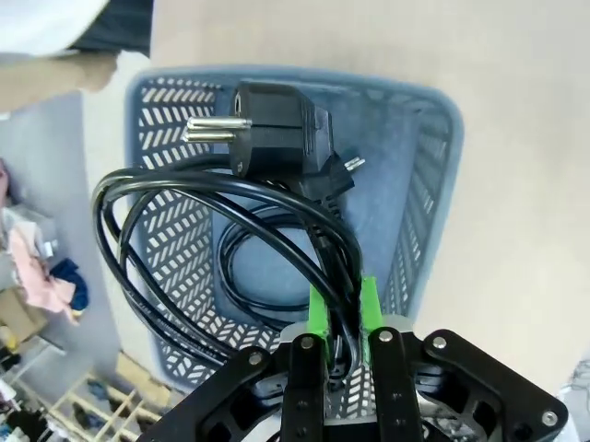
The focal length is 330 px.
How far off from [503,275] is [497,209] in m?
0.077

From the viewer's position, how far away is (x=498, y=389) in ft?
0.248

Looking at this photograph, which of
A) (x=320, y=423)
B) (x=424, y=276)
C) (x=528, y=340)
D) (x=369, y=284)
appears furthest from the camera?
(x=528, y=340)

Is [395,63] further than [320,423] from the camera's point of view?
Yes

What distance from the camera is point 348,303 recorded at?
0.140 metres

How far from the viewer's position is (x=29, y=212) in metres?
1.861

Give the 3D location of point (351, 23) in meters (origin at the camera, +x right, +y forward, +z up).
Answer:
(0.050, 0.262, 0.183)

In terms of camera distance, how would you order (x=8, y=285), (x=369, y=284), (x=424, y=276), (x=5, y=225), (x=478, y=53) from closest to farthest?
(x=369, y=284)
(x=424, y=276)
(x=478, y=53)
(x=5, y=225)
(x=8, y=285)

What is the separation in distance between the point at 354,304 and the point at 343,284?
11 mm

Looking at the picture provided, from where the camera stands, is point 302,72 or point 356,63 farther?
point 356,63

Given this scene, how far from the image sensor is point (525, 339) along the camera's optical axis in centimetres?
32.6

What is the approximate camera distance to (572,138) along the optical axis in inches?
9.38

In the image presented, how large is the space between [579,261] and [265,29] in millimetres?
414

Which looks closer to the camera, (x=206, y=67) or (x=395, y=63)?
(x=206, y=67)

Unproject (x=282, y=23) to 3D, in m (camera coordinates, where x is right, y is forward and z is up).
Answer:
(-0.013, 0.276, 0.192)

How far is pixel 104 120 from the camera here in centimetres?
140.5

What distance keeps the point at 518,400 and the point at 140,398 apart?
10.410ft

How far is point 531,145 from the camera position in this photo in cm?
25.6

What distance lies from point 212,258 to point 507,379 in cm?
34.3

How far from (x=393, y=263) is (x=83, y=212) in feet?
6.407

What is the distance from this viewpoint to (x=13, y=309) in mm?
2150

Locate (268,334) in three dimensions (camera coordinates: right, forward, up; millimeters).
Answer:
(-33, 387, -130)

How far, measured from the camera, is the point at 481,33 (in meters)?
0.232
